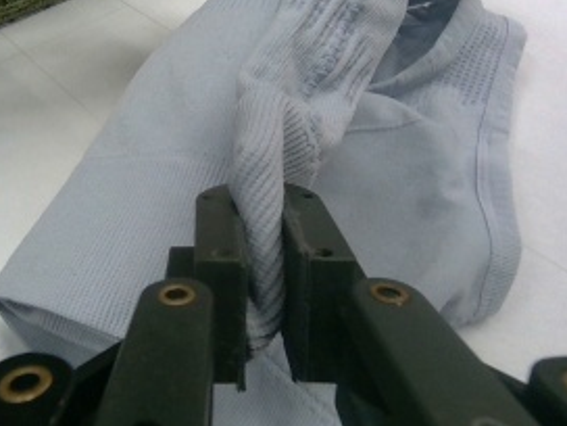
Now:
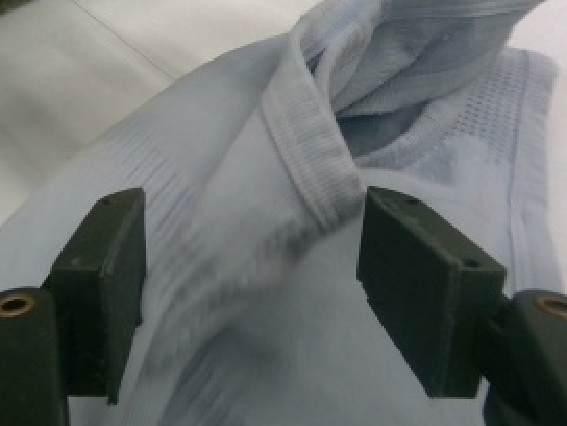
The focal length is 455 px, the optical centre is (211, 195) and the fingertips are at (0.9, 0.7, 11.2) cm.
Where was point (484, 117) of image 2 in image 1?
[470, 64]
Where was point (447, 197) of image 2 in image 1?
[430, 126]
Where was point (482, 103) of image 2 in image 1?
[471, 52]
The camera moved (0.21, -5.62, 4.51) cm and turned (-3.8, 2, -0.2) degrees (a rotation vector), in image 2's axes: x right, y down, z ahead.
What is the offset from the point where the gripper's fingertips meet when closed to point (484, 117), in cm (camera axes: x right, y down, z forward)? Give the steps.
In image 1: (470, 64)
Lens distortion: small
Corrected for the turn = (470, 64) rotated by (3.8, -2, 0.2) degrees = (455, 34)
Disparity in y = 34 − 117 = -83 px
Pixels from centre = 34 − 195 = -161 px
Depth = (focal length × move down − pixels from centre × move ahead) / disparity = (455 × (-5.62) − (-161) × 4.51) / (-83) = (-2557.1 − (-726.11)) / (-83) = -1830.99 / (-83) = 22.1 cm
Right of the camera = (x − centre x) × depth / focal length = (484 − 211) × 22.1 / 455 = 13.3 cm
Down from the camera = (y − centre y) × depth / focal length = (117 − 195) × 22.1 / 455 = -3.8 cm
Offset = (right, down, depth) − fingertips = (13.3, -3.8, 22.1) − (0.9, 0.7, 11.2) = (12.4, -4.5, 10.9) cm
Would closing now pinch that exact spot? no
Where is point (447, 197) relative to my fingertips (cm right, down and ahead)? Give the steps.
In image 1: (430, 126)
Lens distortion: small
Corrected for the turn = (430, 126) rotated by (3.8, -2, 0.2) degrees = (414, 97)
Disparity in y = 97 − 197 = -100 px
Pixels from centre = 97 − 195 = -98 px
Depth = (focal length × move down − pixels from centre × move ahead) / disparity = (455 × (-5.62) − (-98) × 4.51) / (-100) = (-2557.1 − (-441.98)) / (-100) = -2115.12 / (-100) = 21.2 cm
Right of the camera = (x − centre x) × depth / focal length = (447 − 211) × 21.2 / 455 = 11.0 cm
Down from the camera = (y − centre y) × depth / focal length = (197 − 195) × 21.2 / 455 = 0.1 cm
Offset = (right, down, depth) − fingertips = (11.0, 0.1, 21.2) − (0.9, 0.7, 11.2) = (10.1, -0.6, 10.0) cm
Would closing now pinch that exact spot? no
